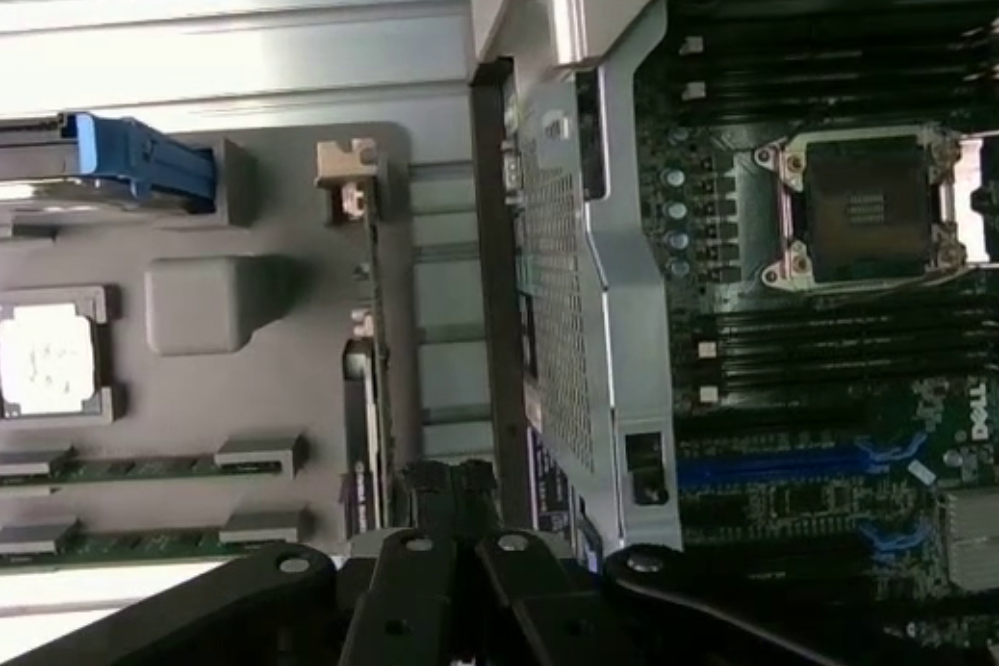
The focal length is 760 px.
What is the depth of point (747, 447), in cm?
35.3
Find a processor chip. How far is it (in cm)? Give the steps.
Location: (867, 187)
Endpoints: (864, 139), (872, 277)
Size in the image = √((872 - 864)² + (277 - 139)²) = 138 px
True size ≈ 6.5 cm
Depth = focal length × true size / size in the image = 760 × 6.5 / 138 = 35.8 cm
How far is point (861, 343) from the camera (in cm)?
35.2
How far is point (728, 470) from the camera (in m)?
0.35
